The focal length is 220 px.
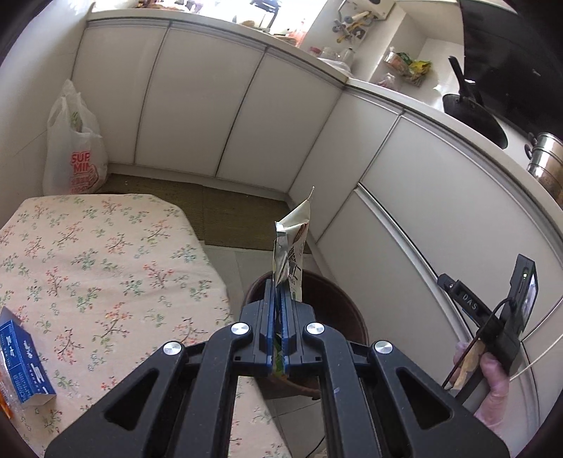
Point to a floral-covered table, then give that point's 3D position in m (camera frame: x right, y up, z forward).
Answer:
(105, 267), at (-0.300, -0.059, 0.286)

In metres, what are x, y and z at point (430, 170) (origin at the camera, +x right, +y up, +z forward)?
(0.439, 0.182, 0.492)

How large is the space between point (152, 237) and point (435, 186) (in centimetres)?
71.0

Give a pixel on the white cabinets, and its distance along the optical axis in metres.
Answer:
(196, 105), 0.730 metres

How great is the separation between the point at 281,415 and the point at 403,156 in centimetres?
84.5

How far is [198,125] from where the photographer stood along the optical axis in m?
0.796

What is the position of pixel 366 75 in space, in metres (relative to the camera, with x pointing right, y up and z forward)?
(0.572, 1.013, 1.027)

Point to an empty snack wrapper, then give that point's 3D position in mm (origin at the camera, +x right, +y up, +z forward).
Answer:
[291, 246], at (8, -7, 115)

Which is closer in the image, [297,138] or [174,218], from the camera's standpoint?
[174,218]

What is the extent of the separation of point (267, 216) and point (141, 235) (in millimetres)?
756

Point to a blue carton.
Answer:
(23, 363)

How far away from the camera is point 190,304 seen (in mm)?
326

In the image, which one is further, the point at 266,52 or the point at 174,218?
the point at 266,52

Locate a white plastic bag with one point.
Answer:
(73, 151)

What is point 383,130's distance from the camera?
0.644m

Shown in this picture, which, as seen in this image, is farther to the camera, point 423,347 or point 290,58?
point 290,58

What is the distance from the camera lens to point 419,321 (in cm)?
47.1

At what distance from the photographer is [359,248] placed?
0.715 m

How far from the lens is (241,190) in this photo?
1116mm

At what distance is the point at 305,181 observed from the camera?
104.8 cm

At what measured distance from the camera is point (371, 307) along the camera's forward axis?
24.93 inches

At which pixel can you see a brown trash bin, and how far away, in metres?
(337,309), 0.461 metres

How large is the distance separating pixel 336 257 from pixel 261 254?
301mm
